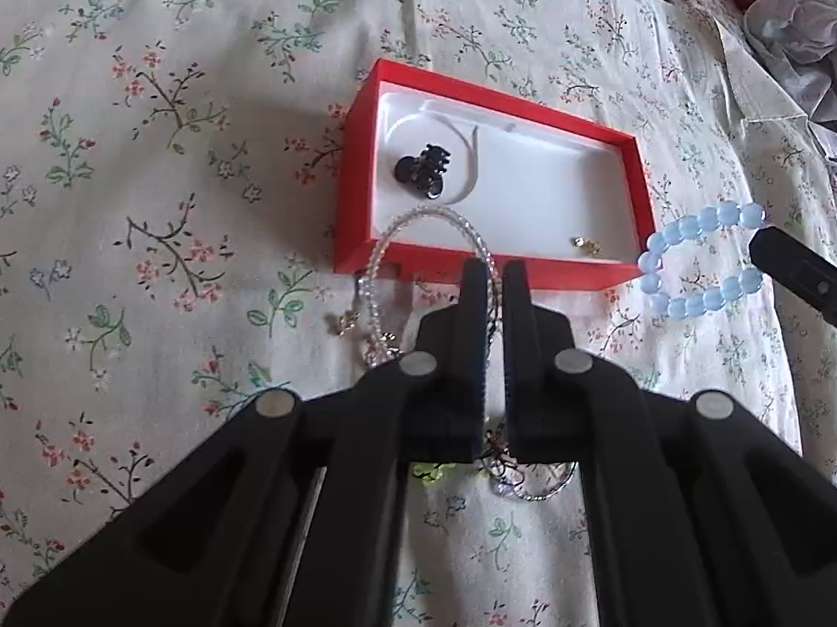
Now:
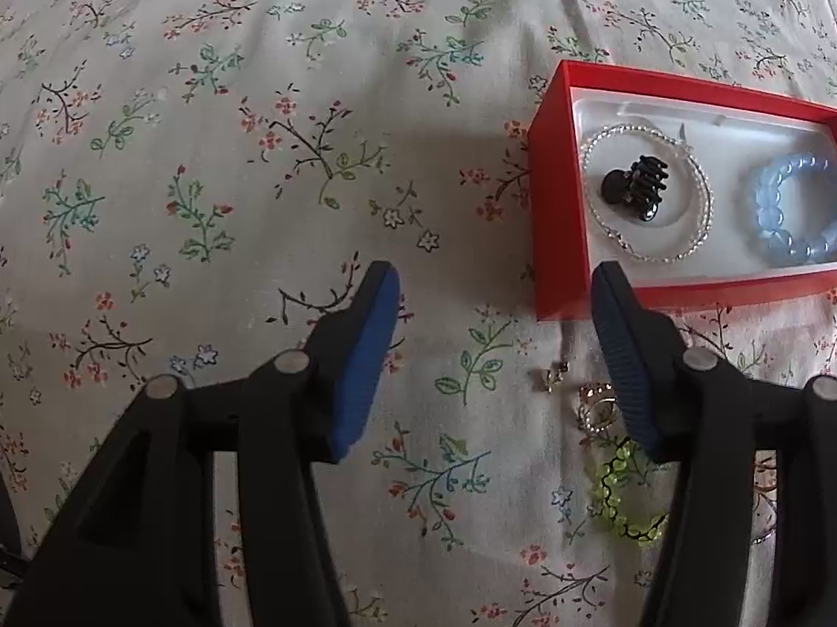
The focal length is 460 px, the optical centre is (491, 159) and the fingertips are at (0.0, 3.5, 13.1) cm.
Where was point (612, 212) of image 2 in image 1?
[401, 188]
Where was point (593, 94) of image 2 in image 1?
[403, 90]
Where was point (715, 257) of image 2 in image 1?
[489, 239]
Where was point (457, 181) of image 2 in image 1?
[282, 146]
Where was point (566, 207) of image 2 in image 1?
[362, 179]
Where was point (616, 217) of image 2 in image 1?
[404, 193]
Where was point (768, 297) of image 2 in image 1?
[543, 283]
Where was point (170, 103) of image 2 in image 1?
[55, 40]
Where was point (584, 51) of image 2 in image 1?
[409, 54]
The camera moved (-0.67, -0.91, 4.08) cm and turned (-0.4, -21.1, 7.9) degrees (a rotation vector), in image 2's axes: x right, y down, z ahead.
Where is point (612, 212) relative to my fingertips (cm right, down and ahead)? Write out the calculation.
Match in image 1: (401, 188)
Lens distortion: too large to triangulate
Depth ≈ 17.3 cm
Right of the camera = (x − centre x) × depth ÷ focal length = (612 − 491) × 17.3 ÷ 460 = 4.6 cm
Down from the camera = (y − centre y) × depth ÷ focal length = (212 − 159) × 17.3 ÷ 460 = 2.0 cm
From the fingertips = (right, down, depth) − fingertips = (4.6, 2.0, 17.3) − (0.0, 3.5, 13.1) = (4.6, -1.5, 4.2) cm
Between the fingers? no
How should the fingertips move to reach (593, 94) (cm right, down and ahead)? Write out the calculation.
Match in image 1: (403, 90)
Lens distortion: too large to triangulate
Depth ≈ 18.8 cm
Right of the camera ≈ 4.3 cm
Down from the camera ≈ -2.8 cm
From the fingertips = (right, down, depth) − fingertips = (4.3, -2.8, 18.8) − (0.0, 3.5, 13.1) = (4.3, -6.3, 5.7) cm
Between the fingers? no
